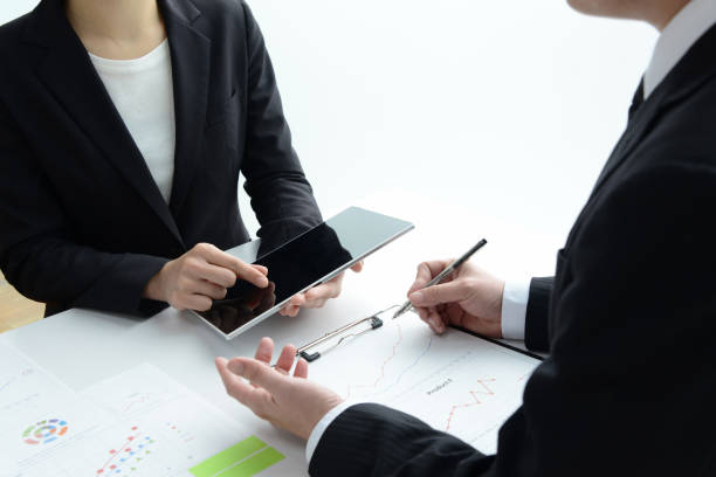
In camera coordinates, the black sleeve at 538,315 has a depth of 107.9 cm.
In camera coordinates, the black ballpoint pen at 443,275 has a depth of 115.5 cm.
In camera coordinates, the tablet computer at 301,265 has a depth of 116.9 cm.
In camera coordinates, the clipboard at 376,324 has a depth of 112.9 cm.
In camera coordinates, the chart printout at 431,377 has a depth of 104.3 cm.
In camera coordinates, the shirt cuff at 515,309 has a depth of 109.0 cm.
